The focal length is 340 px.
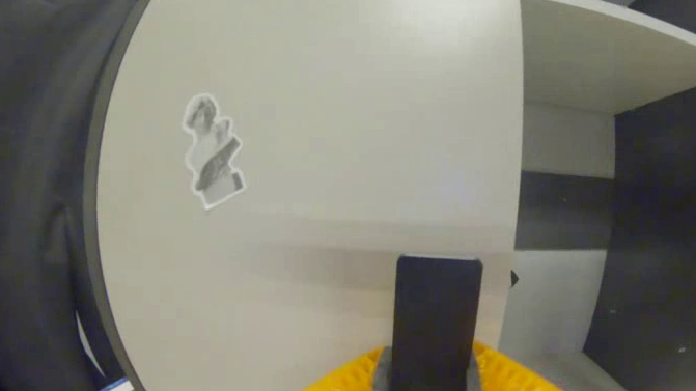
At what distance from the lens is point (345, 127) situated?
149 millimetres

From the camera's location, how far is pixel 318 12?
0.151 meters

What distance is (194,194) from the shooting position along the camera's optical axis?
6.38 inches

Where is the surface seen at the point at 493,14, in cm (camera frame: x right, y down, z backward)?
(7.0, -10.8, -13.6)

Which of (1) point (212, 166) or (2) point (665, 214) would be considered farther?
(2) point (665, 214)

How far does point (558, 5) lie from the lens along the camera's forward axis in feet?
0.511

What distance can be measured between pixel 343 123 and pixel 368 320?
4.14 inches

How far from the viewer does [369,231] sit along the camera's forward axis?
0.484ft

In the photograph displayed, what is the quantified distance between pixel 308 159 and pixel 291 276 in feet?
0.206

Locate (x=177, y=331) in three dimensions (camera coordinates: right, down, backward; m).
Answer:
(-0.109, 0.092, -0.167)

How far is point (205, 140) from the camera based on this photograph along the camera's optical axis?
0.161m

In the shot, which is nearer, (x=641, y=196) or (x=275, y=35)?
(x=275, y=35)

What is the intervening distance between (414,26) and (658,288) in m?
0.424

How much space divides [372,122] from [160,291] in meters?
0.164

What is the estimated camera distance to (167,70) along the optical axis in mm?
167

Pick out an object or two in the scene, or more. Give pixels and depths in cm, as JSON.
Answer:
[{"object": "grey shelf", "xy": [603, 54], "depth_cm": 20.5}, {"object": "flat black rectangular handle", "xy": [436, 355], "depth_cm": 11.0}]

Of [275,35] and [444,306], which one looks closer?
[444,306]

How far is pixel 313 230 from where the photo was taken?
152mm
